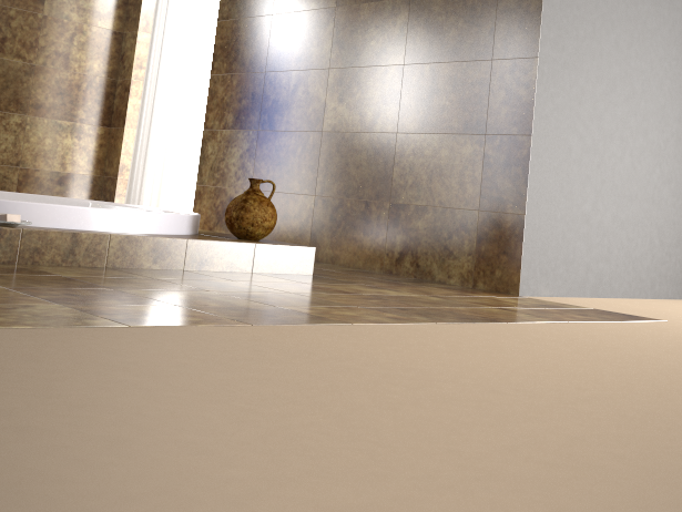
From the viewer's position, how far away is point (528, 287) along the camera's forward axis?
4.32 metres

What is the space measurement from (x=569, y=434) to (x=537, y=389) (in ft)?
1.25

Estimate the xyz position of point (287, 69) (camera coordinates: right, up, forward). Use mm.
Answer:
(-317, 1096, 5572)

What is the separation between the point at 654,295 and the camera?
507 centimetres

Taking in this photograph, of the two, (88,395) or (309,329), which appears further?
(309,329)

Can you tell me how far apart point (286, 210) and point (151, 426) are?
4227mm

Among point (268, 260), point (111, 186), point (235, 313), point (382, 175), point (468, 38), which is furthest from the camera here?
point (111, 186)

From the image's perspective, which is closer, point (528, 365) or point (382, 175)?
point (528, 365)

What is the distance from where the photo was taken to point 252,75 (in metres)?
5.83

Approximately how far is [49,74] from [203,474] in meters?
6.09

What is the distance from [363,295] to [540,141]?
1299 millimetres

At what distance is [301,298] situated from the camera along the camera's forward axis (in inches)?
125

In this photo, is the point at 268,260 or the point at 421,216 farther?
the point at 421,216

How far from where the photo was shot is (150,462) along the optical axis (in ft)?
3.76

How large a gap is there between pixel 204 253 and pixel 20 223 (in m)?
0.77

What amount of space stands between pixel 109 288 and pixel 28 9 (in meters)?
4.31

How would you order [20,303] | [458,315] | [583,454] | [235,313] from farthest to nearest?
[458,315] → [235,313] → [20,303] → [583,454]

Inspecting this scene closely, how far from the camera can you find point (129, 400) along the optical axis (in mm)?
1449

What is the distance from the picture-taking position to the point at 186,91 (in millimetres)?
7036

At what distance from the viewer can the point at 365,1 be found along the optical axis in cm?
510

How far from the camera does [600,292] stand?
472 cm

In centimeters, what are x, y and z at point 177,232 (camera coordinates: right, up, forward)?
(-68, 11, 410)

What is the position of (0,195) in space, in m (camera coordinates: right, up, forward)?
(-1.78, 0.33, 5.14)
